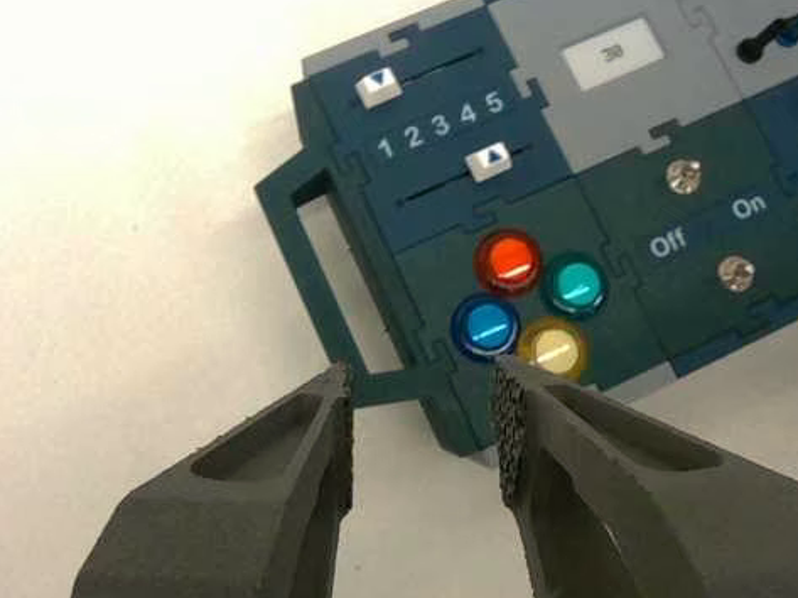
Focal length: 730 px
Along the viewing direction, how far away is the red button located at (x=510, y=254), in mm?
Approximately 340 mm.

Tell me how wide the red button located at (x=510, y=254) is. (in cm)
Maybe 3.0 cm.

